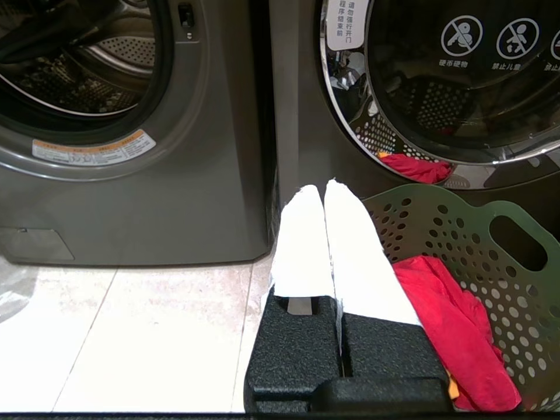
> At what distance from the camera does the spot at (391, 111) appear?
58.6 cm
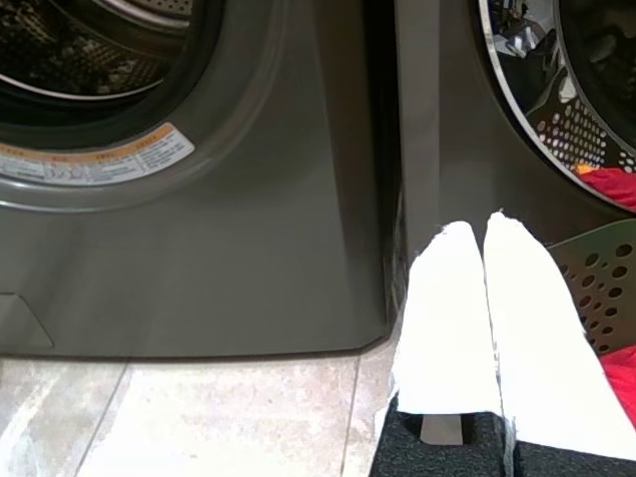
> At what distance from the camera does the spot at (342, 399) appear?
86.8 cm
